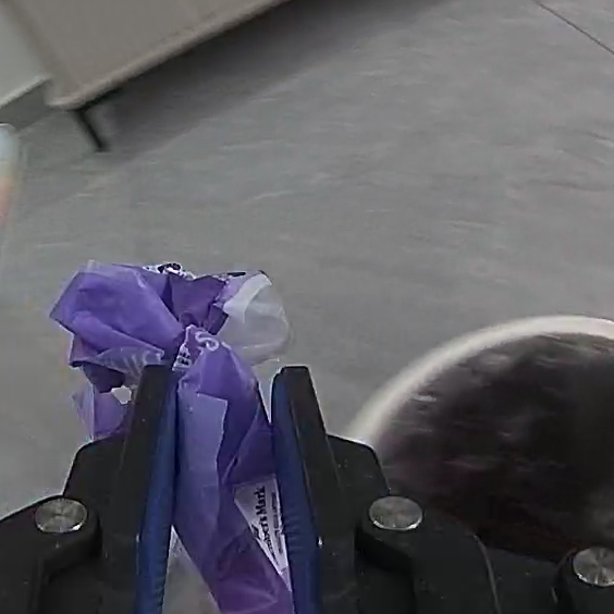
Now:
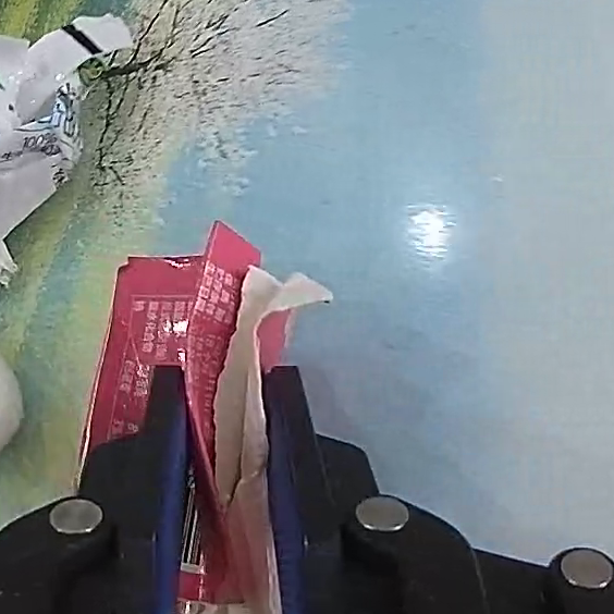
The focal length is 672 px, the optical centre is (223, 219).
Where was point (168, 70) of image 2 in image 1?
out of view
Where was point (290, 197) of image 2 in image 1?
out of view
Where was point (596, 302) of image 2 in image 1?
out of view
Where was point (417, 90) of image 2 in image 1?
out of view
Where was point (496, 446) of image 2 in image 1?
out of view
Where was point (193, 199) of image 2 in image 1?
out of view
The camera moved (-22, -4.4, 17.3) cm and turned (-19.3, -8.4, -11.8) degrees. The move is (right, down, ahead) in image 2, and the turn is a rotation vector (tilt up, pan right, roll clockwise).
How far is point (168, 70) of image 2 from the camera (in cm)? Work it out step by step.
In image 1: out of view, so can't triangulate
Depth ≈ 22.7 cm
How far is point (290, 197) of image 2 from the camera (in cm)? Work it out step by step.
In image 1: out of view, so can't triangulate
Depth ≈ 17.6 cm
